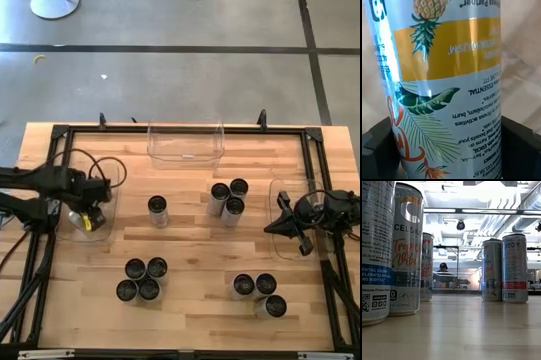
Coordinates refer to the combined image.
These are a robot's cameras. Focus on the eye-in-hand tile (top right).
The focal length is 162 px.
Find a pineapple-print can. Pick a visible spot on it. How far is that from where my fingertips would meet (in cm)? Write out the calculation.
Where the fingertips would meet: pixel (448, 119), depth ≈ 11.0 cm
Pineapple-print can: pixel (442, 84), depth ≈ 6.1 cm
Ahead = object depth - fingertip depth = 6.1 - 11.0 = -4.9 cm
Right of the fingertips ≈ -0.7 cm
Down from the fingertips ≈ -2.1 cm
Distance = √(ahead² + right² + down²) = √((-4.9)² + (-0.7)² + (-2.1)²) = 5.4 cm
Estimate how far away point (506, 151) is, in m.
0.077
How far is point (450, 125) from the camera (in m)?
0.065
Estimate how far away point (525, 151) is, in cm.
6.4
